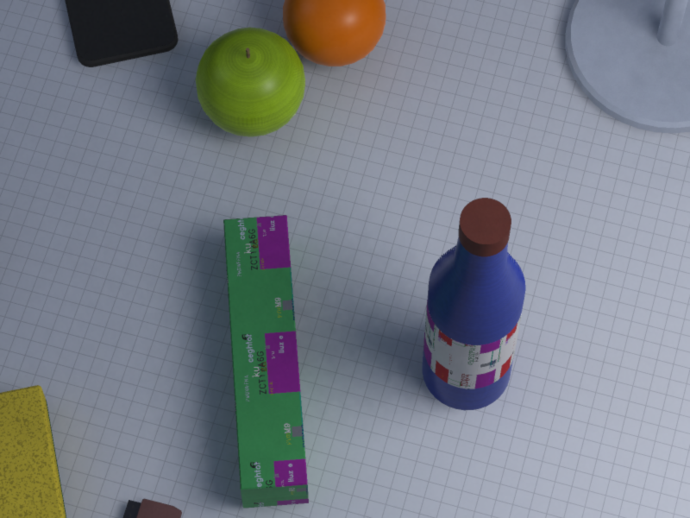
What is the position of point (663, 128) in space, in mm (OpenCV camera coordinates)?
(225, -92, 1509)

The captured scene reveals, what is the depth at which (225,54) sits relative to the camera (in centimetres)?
146.7

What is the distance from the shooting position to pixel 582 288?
4.817ft

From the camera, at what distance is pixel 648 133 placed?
151.8 centimetres

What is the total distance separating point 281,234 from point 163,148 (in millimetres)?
128

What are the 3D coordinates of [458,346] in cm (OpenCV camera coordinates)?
(7.1, 5.5, 133.4)

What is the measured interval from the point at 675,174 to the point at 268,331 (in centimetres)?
31.7

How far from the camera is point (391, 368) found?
144.4cm

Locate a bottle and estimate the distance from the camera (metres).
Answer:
(473, 311), 1.294 metres

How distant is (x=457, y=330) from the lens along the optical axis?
131.2 centimetres

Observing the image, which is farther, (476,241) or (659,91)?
(659,91)

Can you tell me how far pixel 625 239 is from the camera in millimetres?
1484

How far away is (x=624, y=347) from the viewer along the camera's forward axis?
4.757 ft

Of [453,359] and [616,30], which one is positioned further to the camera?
[616,30]

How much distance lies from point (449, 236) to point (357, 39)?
0.153 m

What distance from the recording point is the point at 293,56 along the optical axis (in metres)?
1.480

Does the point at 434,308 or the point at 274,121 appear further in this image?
the point at 274,121

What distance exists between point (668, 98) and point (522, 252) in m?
0.156
